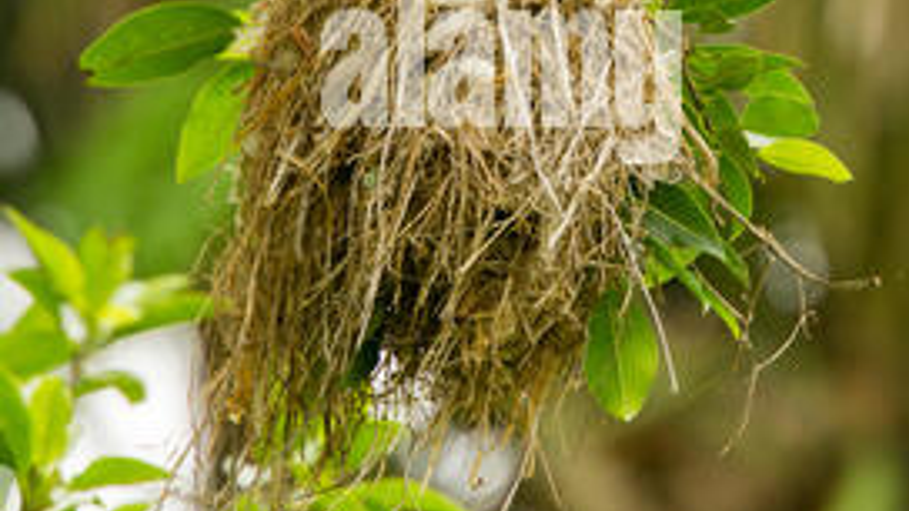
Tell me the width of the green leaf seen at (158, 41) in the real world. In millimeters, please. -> approx. 30 millimeters
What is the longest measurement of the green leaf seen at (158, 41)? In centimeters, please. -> approx. 6.7 centimeters
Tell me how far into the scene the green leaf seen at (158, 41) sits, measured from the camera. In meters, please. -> approx. 1.334 meters
